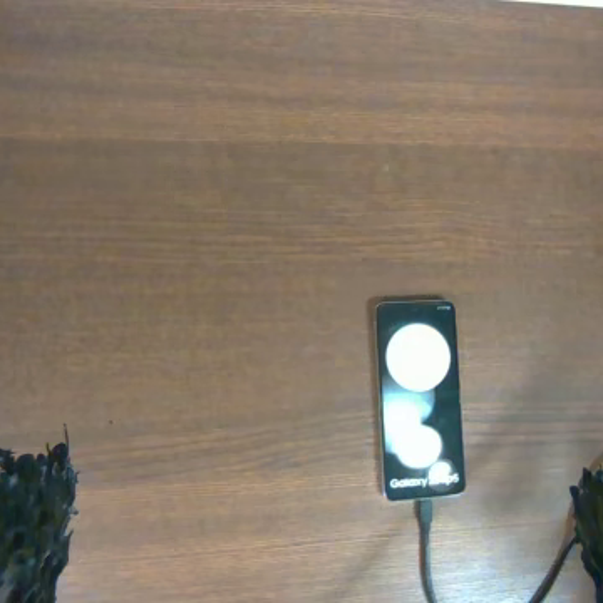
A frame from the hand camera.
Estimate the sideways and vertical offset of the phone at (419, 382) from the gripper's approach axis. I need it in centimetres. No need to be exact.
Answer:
7 to the right / 19 down
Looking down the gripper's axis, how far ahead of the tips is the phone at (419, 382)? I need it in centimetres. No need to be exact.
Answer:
31
